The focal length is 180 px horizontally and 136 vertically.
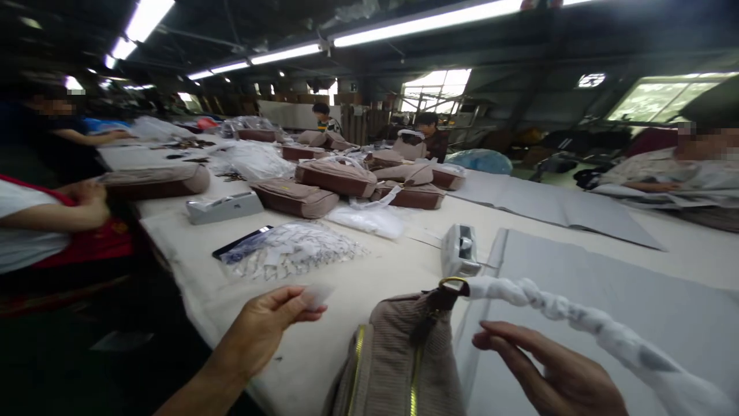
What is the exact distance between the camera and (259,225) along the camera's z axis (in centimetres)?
61.5

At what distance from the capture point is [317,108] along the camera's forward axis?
2.113 metres

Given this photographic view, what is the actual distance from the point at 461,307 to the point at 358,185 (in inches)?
23.35

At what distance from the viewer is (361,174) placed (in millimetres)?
750

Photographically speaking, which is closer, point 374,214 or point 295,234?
point 295,234

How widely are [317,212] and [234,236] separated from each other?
0.881 ft

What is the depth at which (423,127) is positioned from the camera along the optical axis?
1716mm

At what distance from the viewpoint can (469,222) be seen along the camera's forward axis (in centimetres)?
74.2

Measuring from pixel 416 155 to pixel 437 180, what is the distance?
2.434 ft

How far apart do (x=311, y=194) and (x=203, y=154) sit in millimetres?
1452

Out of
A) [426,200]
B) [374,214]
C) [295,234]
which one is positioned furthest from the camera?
[426,200]

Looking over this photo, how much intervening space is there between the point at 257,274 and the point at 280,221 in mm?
266

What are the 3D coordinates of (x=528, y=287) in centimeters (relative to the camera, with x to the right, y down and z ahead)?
(16.5, 11.2, 18.8)

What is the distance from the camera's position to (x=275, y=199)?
2.387ft

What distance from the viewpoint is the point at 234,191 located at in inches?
35.73

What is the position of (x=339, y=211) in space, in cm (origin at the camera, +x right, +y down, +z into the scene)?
(-12.2, 2.7, 71.2)

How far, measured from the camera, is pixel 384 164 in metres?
0.930

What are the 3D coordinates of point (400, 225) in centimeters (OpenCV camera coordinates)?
(10.8, 9.0, 65.2)

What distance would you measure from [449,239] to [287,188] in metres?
0.603

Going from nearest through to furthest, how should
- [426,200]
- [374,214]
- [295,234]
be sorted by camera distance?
[295,234]
[374,214]
[426,200]

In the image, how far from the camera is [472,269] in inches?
16.36
